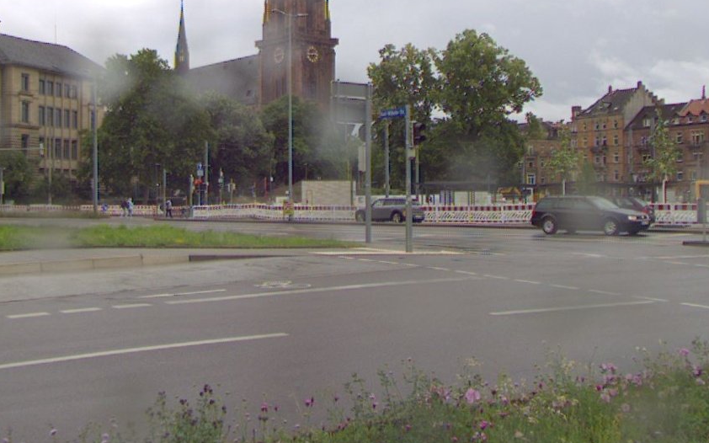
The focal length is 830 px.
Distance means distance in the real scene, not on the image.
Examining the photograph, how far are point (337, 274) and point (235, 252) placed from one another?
158 inches

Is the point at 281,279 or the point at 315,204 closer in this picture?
the point at 281,279

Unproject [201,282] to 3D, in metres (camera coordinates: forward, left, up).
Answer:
(11.97, 2.25, -0.87)

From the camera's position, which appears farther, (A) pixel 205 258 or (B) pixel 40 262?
(A) pixel 205 258

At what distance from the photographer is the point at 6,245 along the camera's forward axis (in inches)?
651

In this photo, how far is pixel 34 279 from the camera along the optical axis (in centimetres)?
1427

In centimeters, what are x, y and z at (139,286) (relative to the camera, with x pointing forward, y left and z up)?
(1175, 313, -92)

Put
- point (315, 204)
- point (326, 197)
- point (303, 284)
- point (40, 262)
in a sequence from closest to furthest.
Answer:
point (303, 284)
point (40, 262)
point (315, 204)
point (326, 197)

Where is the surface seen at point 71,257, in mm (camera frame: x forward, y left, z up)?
(14711, 5199, -660)

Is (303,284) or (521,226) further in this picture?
(521,226)

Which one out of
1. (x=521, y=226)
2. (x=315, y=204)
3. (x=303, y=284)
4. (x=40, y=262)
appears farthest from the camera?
(x=315, y=204)

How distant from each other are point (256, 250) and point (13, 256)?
5.00 m

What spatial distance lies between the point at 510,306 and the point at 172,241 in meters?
10.5

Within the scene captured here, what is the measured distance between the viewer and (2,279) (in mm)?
13917

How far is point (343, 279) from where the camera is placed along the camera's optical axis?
1266cm

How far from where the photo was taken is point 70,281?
12.4 metres

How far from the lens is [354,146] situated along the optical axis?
1114 inches

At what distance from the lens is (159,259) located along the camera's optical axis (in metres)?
15.7

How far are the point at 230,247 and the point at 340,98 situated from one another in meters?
12.0

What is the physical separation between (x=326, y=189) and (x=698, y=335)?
5705 centimetres

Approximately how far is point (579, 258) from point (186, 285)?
8.68m

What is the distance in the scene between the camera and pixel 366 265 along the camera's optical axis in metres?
14.3

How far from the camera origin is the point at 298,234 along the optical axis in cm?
2284
